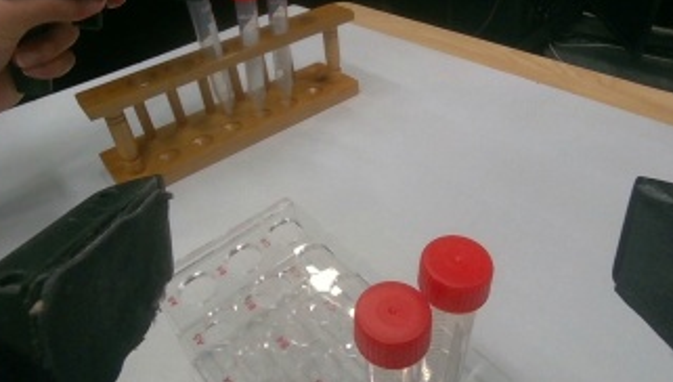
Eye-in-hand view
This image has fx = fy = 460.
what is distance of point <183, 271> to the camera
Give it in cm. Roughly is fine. 21 cm
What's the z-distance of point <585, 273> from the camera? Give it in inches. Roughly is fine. 11 in
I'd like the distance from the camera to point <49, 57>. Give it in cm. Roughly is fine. 30 cm
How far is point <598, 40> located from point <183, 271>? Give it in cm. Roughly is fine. 213 cm
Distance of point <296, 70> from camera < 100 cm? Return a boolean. true
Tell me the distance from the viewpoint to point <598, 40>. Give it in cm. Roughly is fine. 186 cm
